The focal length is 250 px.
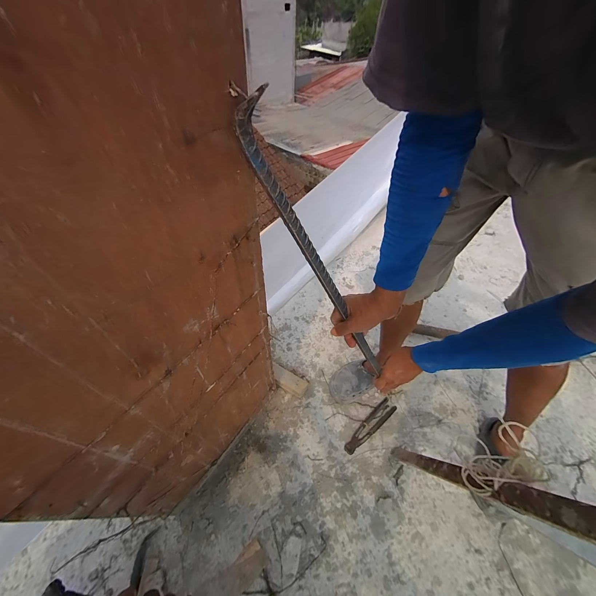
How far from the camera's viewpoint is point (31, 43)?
0.435ft

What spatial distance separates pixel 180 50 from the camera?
187 mm

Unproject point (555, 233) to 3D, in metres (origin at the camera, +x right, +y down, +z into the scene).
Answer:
(0.413, -0.104, 0.407)

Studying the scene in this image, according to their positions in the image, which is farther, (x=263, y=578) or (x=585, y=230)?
(x=263, y=578)

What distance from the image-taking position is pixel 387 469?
28.91 inches

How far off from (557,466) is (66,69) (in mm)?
1248

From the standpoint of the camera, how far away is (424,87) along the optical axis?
0.253 m

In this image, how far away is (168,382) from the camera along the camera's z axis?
357 mm

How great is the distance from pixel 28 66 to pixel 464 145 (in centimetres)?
37.4

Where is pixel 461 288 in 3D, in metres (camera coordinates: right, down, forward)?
(0.759, -0.043, 1.179)

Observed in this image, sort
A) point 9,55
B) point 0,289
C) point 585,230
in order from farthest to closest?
point 585,230
point 0,289
point 9,55

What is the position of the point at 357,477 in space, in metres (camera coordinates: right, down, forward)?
(0.169, 0.507, 0.717)

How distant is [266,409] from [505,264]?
1365 millimetres

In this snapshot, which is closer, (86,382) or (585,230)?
(86,382)

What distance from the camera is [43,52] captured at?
0.137 m

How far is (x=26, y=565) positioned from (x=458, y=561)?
1.033 metres

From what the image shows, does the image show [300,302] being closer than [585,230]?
No

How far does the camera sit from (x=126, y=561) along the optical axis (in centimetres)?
60.6

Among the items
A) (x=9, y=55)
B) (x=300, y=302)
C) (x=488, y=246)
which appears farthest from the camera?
(x=488, y=246)

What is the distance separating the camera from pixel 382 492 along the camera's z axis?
69.4 centimetres

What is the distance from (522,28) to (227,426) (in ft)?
2.511

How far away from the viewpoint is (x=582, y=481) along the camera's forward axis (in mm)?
723

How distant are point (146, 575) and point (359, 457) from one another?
57.9cm
